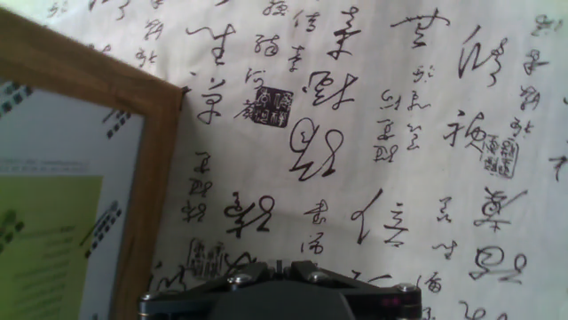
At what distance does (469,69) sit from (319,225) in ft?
0.565

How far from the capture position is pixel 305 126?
1.066 ft

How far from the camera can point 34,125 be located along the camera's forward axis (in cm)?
21.1

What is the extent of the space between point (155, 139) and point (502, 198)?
277mm

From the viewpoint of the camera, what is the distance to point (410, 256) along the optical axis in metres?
0.321

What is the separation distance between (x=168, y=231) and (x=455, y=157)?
9.42 inches

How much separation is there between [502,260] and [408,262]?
7.3 centimetres

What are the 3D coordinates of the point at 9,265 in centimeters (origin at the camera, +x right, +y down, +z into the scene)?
(-14.5, 5.7, 21.1)

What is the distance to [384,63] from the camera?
32.4cm

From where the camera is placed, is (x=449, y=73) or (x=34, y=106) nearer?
(x=34, y=106)

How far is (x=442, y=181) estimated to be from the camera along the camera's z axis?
32.2 cm

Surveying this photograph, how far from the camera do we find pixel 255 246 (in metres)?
0.325

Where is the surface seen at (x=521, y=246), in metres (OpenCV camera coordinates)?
(0.186, 0.072, 0.319)

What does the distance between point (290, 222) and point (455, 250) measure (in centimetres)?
13.3

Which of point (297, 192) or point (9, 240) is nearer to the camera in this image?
point (9, 240)

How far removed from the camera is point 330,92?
325mm

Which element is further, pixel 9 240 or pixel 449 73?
pixel 449 73

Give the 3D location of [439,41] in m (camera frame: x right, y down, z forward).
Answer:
(0.123, -0.091, 0.322)

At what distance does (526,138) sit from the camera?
0.321 meters

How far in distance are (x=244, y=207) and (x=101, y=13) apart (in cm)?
19.7

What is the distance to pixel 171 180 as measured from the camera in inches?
12.89
